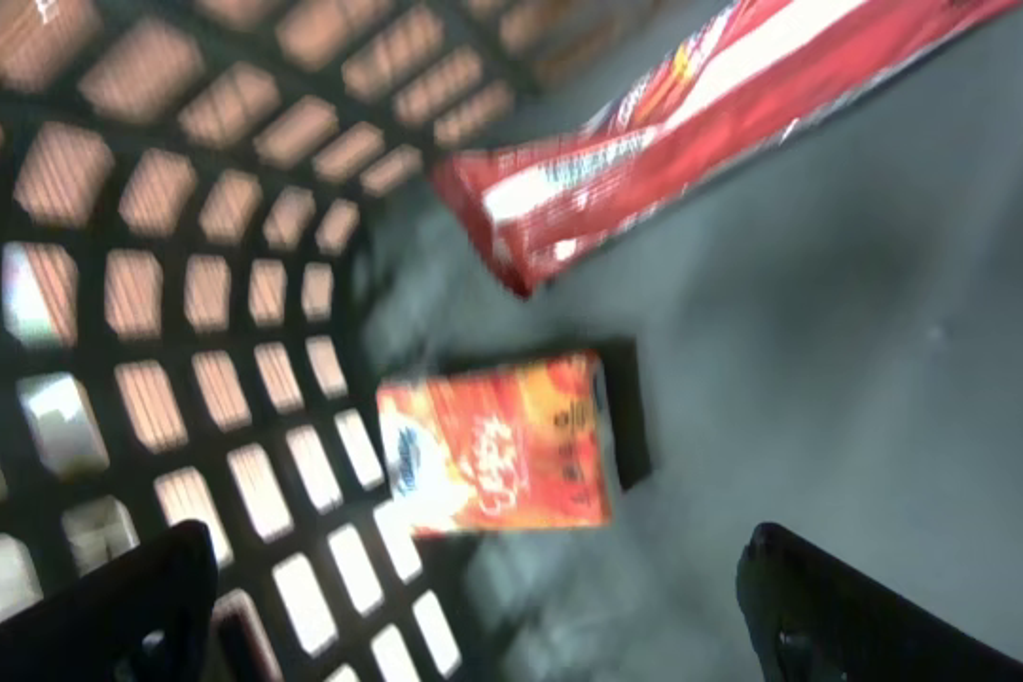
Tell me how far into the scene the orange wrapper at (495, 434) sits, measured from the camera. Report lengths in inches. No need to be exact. 7 inches
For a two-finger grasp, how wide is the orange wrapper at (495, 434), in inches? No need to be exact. 2 inches
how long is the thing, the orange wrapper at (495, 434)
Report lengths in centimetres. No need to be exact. 7 centimetres
